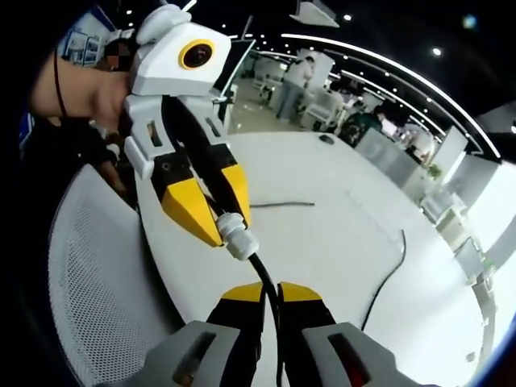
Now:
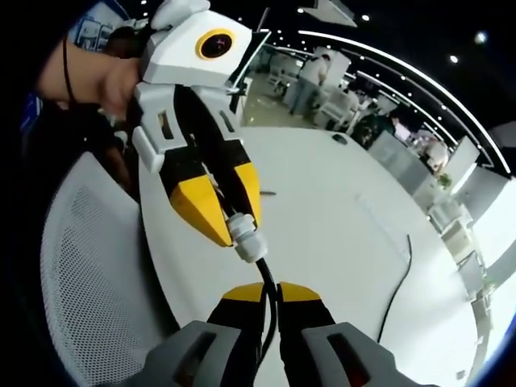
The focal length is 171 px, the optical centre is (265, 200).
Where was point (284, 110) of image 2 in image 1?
[270, 115]
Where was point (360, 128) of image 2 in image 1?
[348, 127]
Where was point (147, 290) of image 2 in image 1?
[149, 295]
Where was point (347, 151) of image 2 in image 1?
[335, 150]
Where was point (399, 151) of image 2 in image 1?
[387, 146]
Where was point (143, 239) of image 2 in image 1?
[144, 245]
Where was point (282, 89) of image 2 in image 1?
[267, 93]
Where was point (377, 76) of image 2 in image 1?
[361, 74]
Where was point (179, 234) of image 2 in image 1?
[176, 239]
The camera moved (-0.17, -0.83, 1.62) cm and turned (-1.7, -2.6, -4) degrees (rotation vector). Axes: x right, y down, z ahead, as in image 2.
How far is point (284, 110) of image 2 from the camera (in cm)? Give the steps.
In image 1: (270, 115)
Lens distortion: too large to triangulate
Depth ≈ 339.4 cm
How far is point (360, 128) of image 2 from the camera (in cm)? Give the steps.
In image 1: (348, 127)
Lens distortion: too large to triangulate
Depth ≈ 207.1 cm
